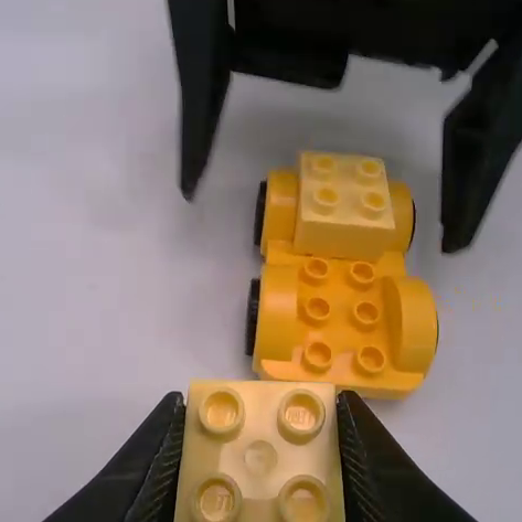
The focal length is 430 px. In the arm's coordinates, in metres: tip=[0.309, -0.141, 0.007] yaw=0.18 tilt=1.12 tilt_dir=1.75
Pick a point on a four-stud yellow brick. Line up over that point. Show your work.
Four-stud yellow brick: at (262, 455)
Where the gripper would land: (254, 418)
Error right in the image ≈ 0.001 m
Error up in the image ≈ -0.009 m
Image right, in the arm's axes = (cos(yaw), sin(yaw)) = (cos(0.18), sin(0.18)) = (0.984, 0.179)
Image up, in the arm's axes = (-sin(yaw), cos(yaw)) = (-0.179, 0.984)
Move = error right × image right + error up × image up = 0.001 × (0.984, 0.179) + (-0.009) × (-0.179, 0.984) = (0.003, -0.009) m
New position = tip + move = (0.309, -0.141) + (0.003, -0.009) = (0.312, -0.150) m
Length of the move = √(0.003² + (-0.009)²) = 0.009 m
Lined up to begin with (within 0.02 m)? 0.009 < 0.02, so yes
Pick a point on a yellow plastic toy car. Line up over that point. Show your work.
Yellow plastic toy car: at (339, 313)
Where the gripper would land: (254, 418)
Error right in the image ≈ 0.028 m
Error up in the image ≈ 0.044 m
Image right, in the arm's axes = (cos(yaw), sin(yaw)) = (cos(0.18), sin(0.18)) = (0.984, 0.179)
Image up, in the arm's axes = (-sin(yaw), cos(yaw)) = (-0.179, 0.984)
Move = error right × image right + error up × image up = 0.028 × (0.984, 0.179) + 0.044 × (-0.179, 0.984) = (0.020, 0.048) m
New position = tip + move = (0.309, -0.141) + (0.020, 0.048) = (0.329, -0.093) m
Length of the move = √(0.020² + 0.048²) = 0.052 m
Lined up to begin with (within 0.02 m)? 0.052 ≥ 0.02, so no
